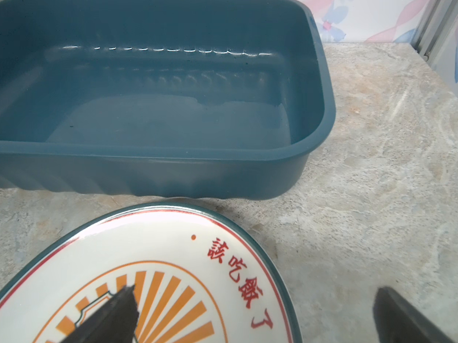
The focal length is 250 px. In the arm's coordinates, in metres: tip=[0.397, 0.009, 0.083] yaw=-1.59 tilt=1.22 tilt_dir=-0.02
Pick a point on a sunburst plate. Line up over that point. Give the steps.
Sunburst plate: at (168, 284)
Where the gripper would land: (249, 336)
Gap right in the picture ≈ -0.053 m
Gap up in the picture ≈ 0.028 m
Picture right, in the arm's axes = (cos(yaw), sin(yaw)) = (cos(-1.59), sin(-1.59)) = (-0.019, -1.000)
Picture up, in the arm's axes = (-sin(yaw), cos(yaw)) = (1.000, -0.019)
Move = gap right × picture right + gap up × picture up = -0.053 × (-0.019, -1.000) + 0.028 × (1.000, -0.019) = (0.029, 0.052) m
New position = tip + move = (0.397, 0.009) + (0.029, 0.052) = (0.426, 0.061) m
Length of the move = √(0.029² + 0.052²) = 0.060 m
Lined up already (within 0.02 m)? 0.060 ≥ 0.02, so no
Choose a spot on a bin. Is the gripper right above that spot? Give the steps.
Bin: at (133, 93)
Where the gripper would land: (249, 336)
Gap right in the picture ≈ -0.132 m
Gap up in the picture ≈ 0.217 m
Picture right, in the arm's axes = (cos(yaw), sin(yaw)) = (cos(-1.59), sin(-1.59)) = (-0.019, -1.000)
Picture up, in the arm's axes = (-sin(yaw), cos(yaw)) = (1.000, -0.019)
Move = gap right × picture right + gap up × picture up = -0.132 × (-0.019, -1.000) + 0.217 × (1.000, -0.019) = (0.220, 0.128) m
New position = tip + move = (0.397, 0.009) + (0.220, 0.128) = (0.617, 0.137) m
Length of the move = √(0.220² + 0.128²) = 0.255 m
Lined up (within 0.02 m)? 0.255 ≥ 0.02, so no
